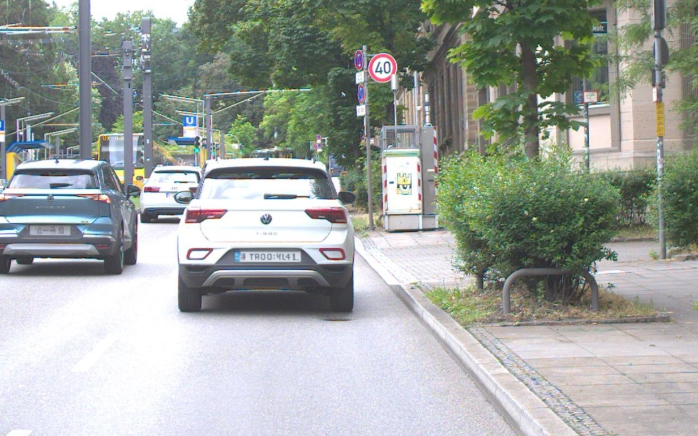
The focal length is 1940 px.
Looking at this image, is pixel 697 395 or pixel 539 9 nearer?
pixel 697 395

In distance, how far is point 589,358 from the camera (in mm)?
13282

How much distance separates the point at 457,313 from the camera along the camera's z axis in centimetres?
1759

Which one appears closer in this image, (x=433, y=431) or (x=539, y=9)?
(x=433, y=431)

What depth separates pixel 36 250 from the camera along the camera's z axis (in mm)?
25023

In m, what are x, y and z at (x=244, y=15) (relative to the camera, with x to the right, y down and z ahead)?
(-3.25, -6.27, 60.27)

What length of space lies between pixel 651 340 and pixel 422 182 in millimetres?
23201

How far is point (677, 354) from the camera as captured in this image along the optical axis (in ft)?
43.9

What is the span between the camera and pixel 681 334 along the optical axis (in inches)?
583

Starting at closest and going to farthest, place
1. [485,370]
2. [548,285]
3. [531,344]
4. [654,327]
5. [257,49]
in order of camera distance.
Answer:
1. [485,370]
2. [531,344]
3. [654,327]
4. [548,285]
5. [257,49]

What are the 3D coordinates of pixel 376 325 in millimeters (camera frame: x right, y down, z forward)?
(254, 993, 18078)

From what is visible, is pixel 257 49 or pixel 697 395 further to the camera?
pixel 257 49

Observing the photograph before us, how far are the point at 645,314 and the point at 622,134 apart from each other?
21.0 m

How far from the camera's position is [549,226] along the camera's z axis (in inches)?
621

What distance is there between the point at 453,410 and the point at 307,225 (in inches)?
266

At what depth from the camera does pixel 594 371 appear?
41.0 ft

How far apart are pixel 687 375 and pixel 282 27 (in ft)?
149

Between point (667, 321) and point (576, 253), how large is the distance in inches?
36.7

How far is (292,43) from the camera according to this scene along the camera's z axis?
5664 centimetres

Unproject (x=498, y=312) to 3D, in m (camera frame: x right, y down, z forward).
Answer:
(1.27, 0.80, 16.52)

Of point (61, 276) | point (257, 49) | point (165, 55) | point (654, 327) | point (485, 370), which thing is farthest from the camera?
point (165, 55)

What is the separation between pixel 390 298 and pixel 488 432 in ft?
34.5

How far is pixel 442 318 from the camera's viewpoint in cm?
1760
